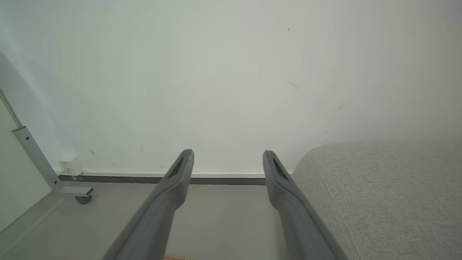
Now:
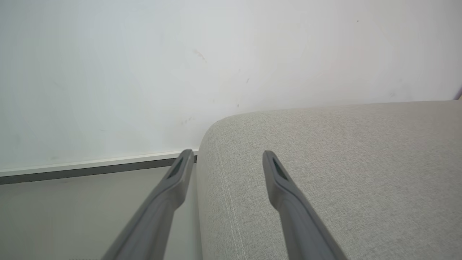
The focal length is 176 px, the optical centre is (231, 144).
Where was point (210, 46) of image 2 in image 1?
[305, 77]
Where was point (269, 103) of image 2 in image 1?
[363, 129]
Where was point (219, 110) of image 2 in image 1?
[307, 135]
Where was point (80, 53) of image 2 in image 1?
[197, 89]
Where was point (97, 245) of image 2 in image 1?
[193, 247]
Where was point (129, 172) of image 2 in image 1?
[216, 185]
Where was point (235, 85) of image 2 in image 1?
[326, 112]
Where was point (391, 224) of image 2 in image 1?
out of view
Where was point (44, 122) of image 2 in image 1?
[163, 140]
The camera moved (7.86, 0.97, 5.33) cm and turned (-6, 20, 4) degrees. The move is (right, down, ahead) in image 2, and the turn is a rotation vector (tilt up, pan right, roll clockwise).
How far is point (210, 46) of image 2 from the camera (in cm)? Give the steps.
Same point in image 1: (305, 77)
Lens distortion: small
Without the rotation = (305, 77) rotated by (6, -20, -4) degrees = (236, 58)
Disparity in x = 236 - 210 = 26 px
Pixels from centre = 236 - 231 = 5 px
Depth = (focal length * move right - pixels from centre * move ahead) / disparity = (176 * 7.86 - 5 * 5.33) / 26 = (1383.36 - 26.65) / 26 = 1356.71 / 26 = 52.2 cm
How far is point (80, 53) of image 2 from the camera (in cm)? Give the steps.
Same point in image 1: (197, 89)
Lens distortion: too large to triangulate
Depth by eye ~ 46.0 cm
